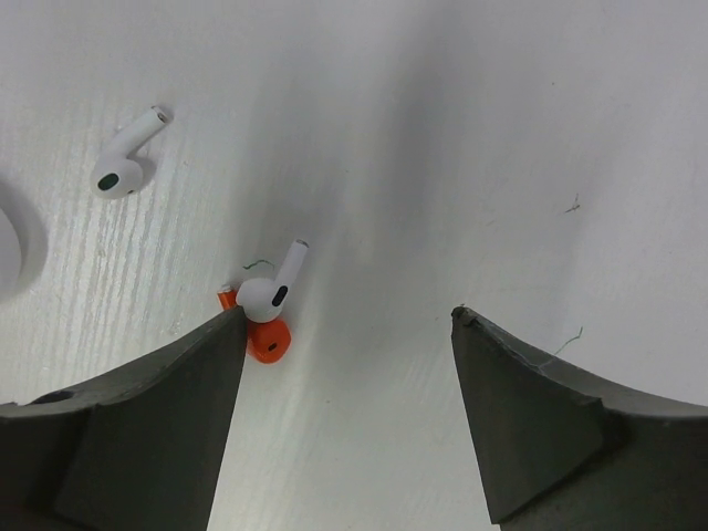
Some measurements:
Question: What depth would a depth sensor at the camera report for the surface at x=0, y=247, in centimetres?
Answer: around 12.9 cm

Question: Please tell me the depth of the surface at x=209, y=218 as seen from the camera. In centimetres, please.
Answer: around 14.9 cm

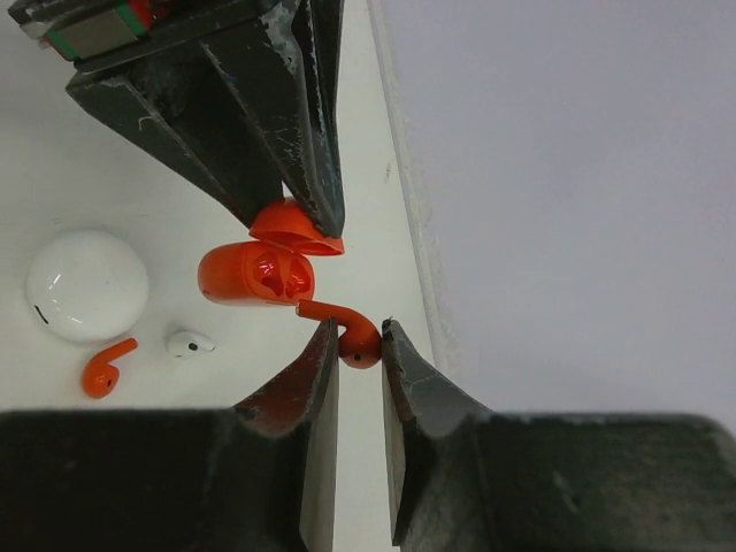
Question: What depth would a depth sensor at the camera report for the surface at x=43, y=309, in centimetres?
Answer: around 17.9 cm

Question: Please tell me the depth of the surface at x=346, y=418 as seen from the camera. In centimetres, please.
Answer: around 38.7 cm

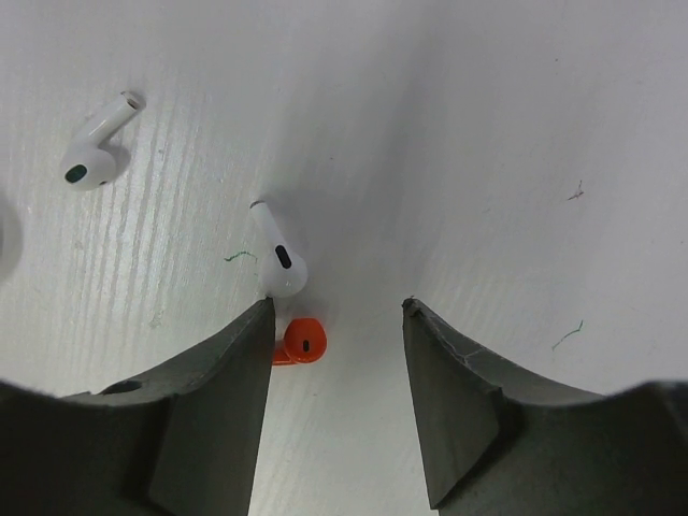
Question: What depth would a depth sensor at the camera report for the surface at x=327, y=157, in centimetres?
Answer: around 13.9 cm

Question: Please tell me the depth of the surface at x=344, y=419 as seen from the camera. In centimetres, please.
Answer: around 17.1 cm

